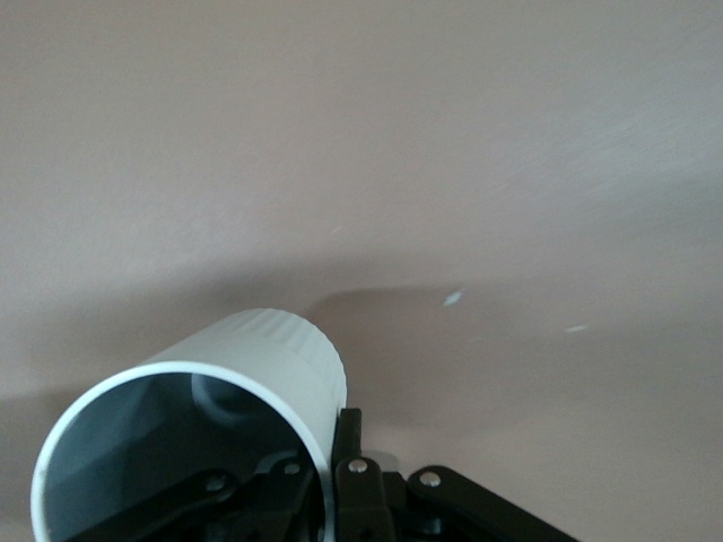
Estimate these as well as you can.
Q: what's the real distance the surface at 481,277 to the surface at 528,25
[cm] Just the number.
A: 12.5
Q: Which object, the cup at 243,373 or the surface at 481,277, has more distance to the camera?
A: surface at 481,277
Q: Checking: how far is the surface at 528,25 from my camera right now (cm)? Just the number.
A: 21.0
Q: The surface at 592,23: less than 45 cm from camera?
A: yes
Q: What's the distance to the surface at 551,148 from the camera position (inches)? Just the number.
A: 8.4
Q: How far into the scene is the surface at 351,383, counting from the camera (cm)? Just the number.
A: 24.7
